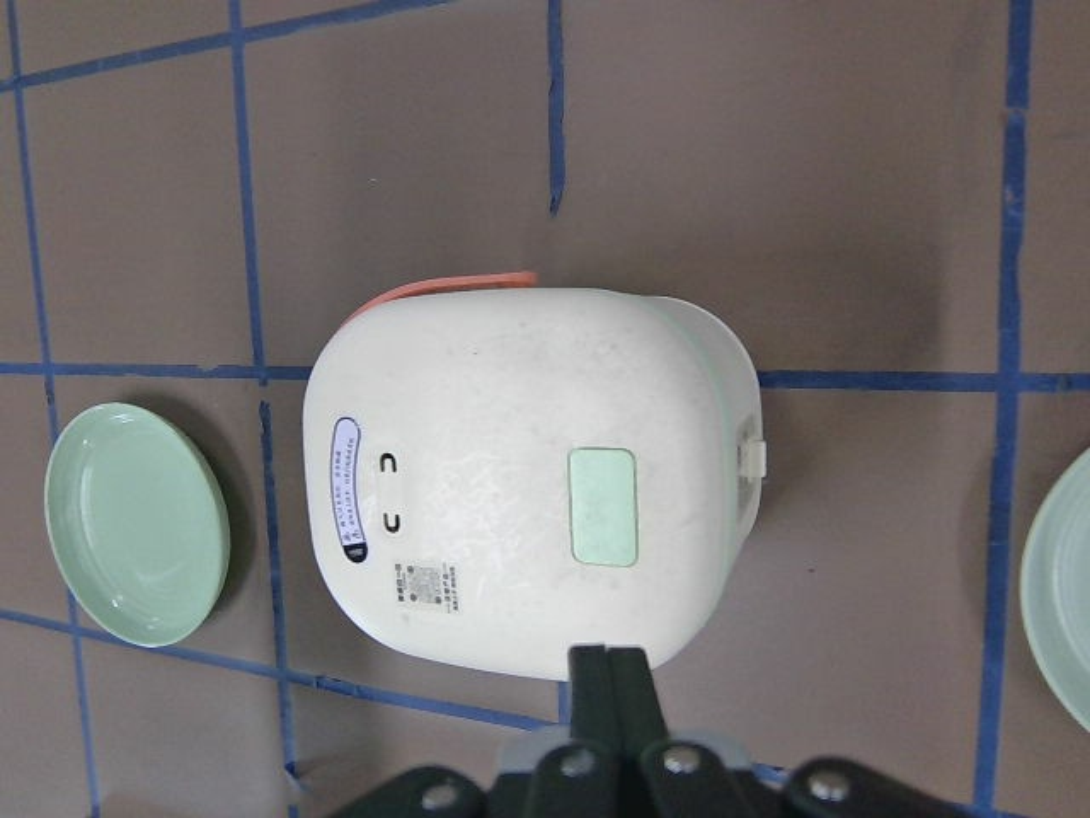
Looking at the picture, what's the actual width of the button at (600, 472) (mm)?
25 millimeters, roughly.

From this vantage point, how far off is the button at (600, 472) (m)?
Its depth is about 0.292 meters.

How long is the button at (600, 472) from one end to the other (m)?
It measures roughly 0.044 meters.

